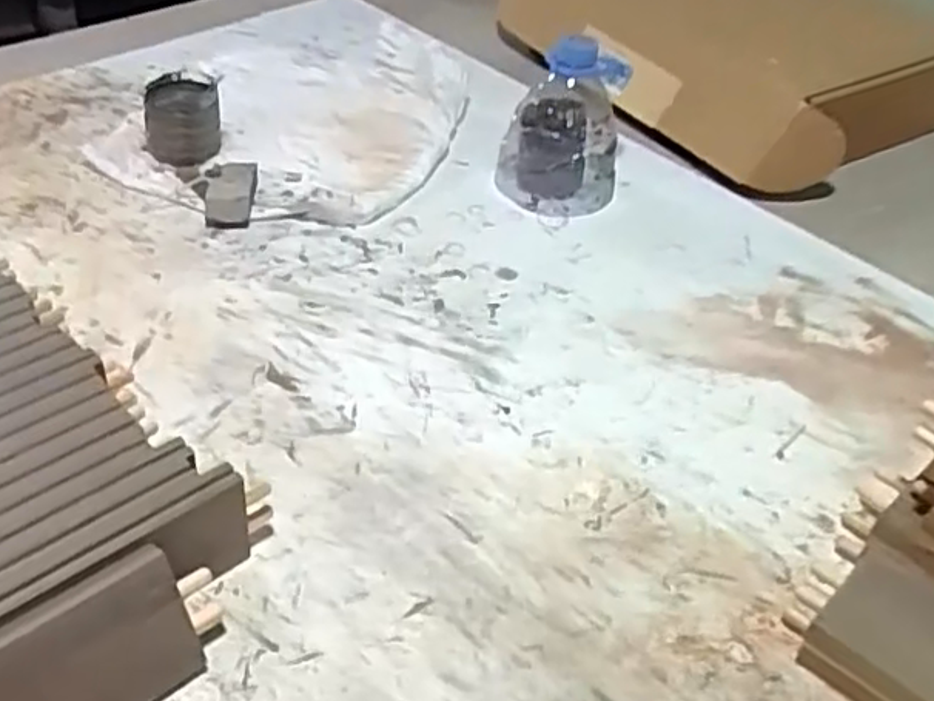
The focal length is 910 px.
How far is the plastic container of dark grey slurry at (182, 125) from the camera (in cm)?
79.4
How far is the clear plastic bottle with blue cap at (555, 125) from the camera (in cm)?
71.6
